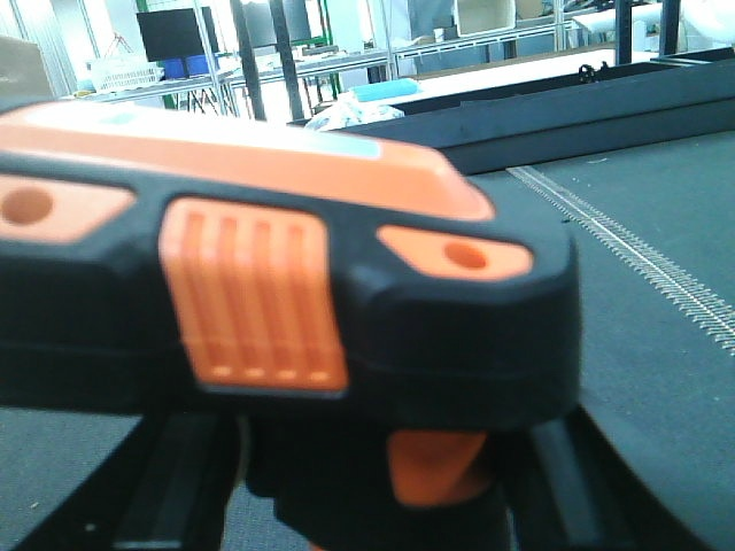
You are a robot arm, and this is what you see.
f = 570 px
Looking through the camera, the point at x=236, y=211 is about 7 cm away.
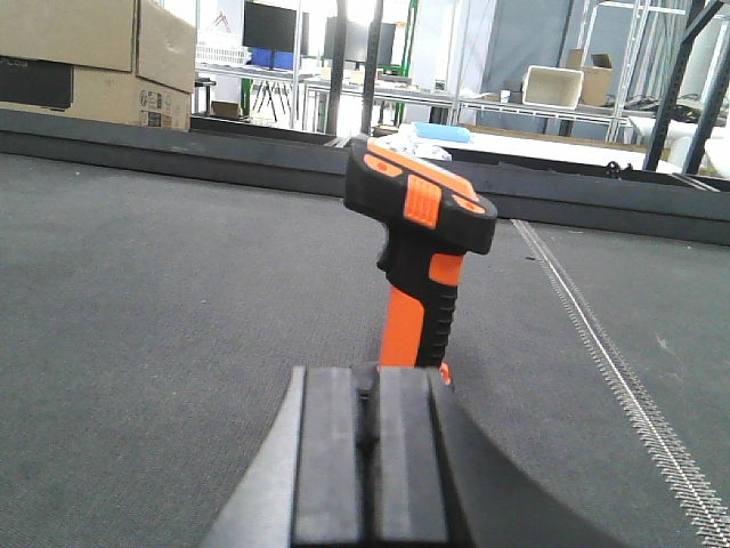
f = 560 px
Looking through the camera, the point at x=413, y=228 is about 33 cm away.
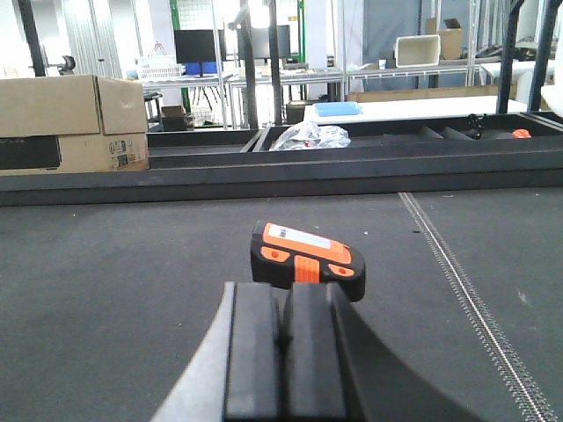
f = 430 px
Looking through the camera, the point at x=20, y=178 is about 104 cm away.
